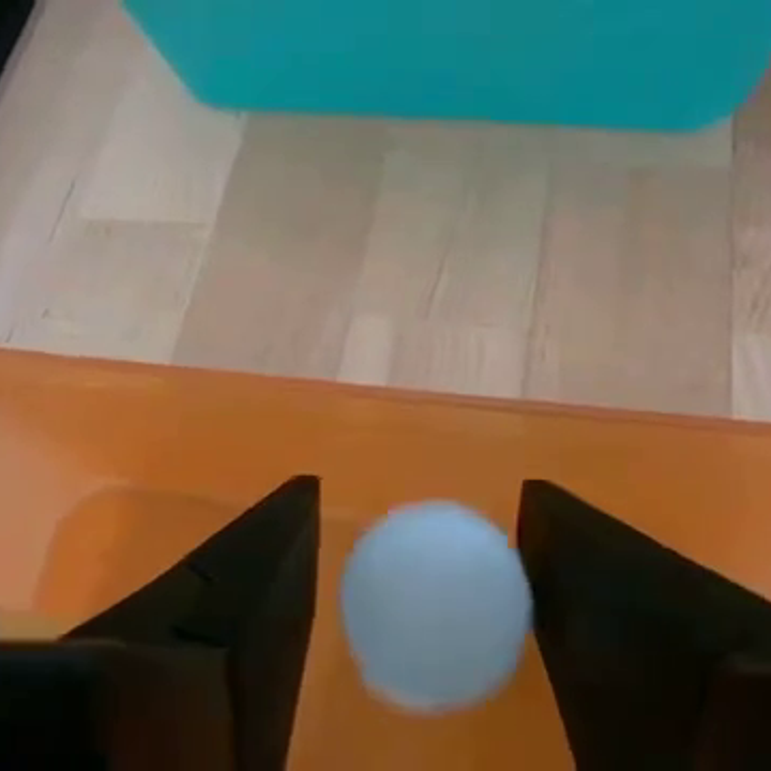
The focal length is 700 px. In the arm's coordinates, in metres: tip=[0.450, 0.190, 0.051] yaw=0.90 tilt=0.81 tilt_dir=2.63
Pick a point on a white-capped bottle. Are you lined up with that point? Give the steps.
White-capped bottle: at (435, 602)
Where the gripper would land if lowered vertically: (423, 513)
Offset right in the picture: about 0.002 m
Offset up in the picture: about -0.016 m
Picture right, in the arm's axes = (cos(yaw), sin(yaw)) = (cos(0.90), sin(0.90)) = (0.622, 0.783)
Picture up, in the arm's axes = (-sin(yaw), cos(yaw)) = (-0.783, 0.622)
Move = offset right * picture right + offset up * picture up = 0.002 * (0.622, 0.783) + (-0.016) * (-0.783, 0.622) = (0.014, -0.008) m
Goal = tip + move = (0.450, 0.190) + (0.014, -0.008) = (0.464, 0.182) m
Length of the move = sqrt(0.014^2 + (-0.008)^2) = 0.016 m
Lined up (within 0.02 m)? 0.016 < 0.02, so yes
